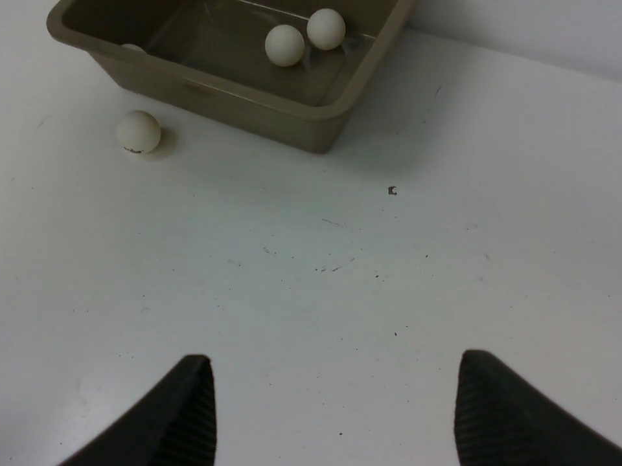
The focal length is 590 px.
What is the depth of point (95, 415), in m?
0.44
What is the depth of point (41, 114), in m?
0.60
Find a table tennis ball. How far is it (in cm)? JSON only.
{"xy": [285, 39], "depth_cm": 58.5}
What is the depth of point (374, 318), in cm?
47.2
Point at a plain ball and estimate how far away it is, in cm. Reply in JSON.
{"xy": [138, 127], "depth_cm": 54.5}
